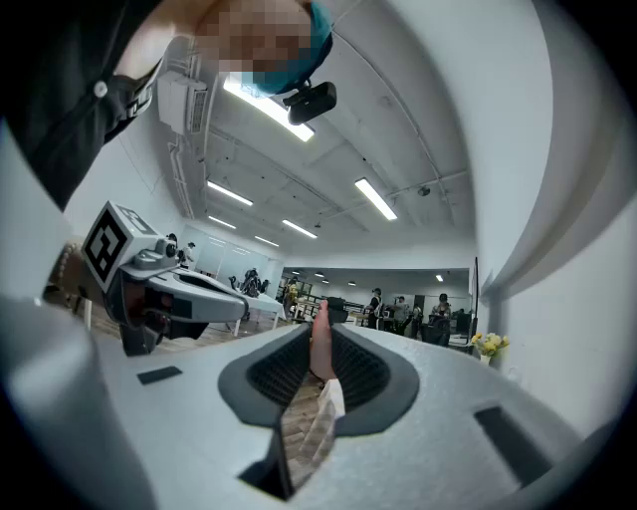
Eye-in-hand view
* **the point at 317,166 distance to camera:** 2.74 m
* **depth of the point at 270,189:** 4.08 m
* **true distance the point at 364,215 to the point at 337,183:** 1.24 m
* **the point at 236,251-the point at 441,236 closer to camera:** the point at 441,236
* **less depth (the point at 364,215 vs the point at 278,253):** the point at 364,215
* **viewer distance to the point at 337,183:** 3.08 m
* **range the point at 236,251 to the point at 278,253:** 1.77 m
